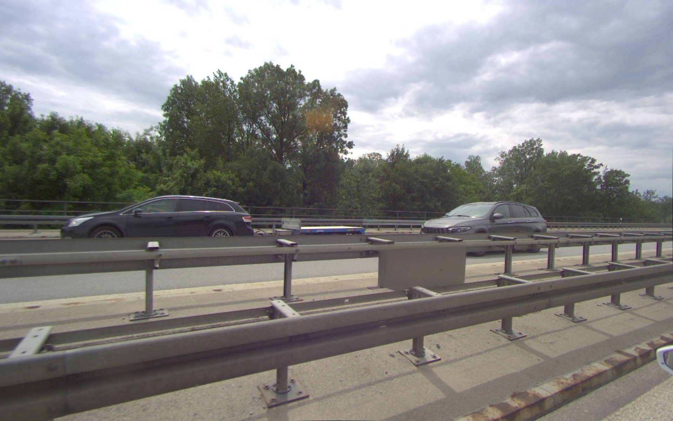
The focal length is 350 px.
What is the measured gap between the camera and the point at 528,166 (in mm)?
65826

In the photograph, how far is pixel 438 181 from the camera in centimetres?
3868

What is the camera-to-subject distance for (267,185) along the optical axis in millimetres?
31753

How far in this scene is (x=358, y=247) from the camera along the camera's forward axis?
4720mm

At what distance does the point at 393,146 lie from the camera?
4272cm

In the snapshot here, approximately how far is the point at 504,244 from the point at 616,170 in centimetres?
7081

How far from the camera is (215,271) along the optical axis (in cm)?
545

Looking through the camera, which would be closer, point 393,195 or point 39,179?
point 39,179

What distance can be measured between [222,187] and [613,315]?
2731 cm

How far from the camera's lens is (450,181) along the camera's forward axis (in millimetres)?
37807

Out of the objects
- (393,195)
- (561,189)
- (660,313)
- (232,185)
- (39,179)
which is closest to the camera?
(660,313)

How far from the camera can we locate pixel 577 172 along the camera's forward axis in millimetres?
55193

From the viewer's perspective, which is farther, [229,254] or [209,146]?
[209,146]

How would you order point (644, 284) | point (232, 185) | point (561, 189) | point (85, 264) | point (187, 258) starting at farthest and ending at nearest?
point (561, 189)
point (232, 185)
point (644, 284)
point (187, 258)
point (85, 264)

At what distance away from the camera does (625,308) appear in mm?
4817

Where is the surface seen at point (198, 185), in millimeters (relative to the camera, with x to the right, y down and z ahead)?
(-11506, -2159, 28240)

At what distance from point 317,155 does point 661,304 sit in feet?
120

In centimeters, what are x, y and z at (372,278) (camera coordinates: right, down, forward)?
(46, 86, 471)

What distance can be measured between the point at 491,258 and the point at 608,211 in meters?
69.5

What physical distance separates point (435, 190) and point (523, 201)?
26.5 meters

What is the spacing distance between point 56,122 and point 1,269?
3813 cm

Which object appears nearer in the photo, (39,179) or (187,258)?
(187,258)

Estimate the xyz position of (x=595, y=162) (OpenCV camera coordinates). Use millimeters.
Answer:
(47385, -9029, 63831)
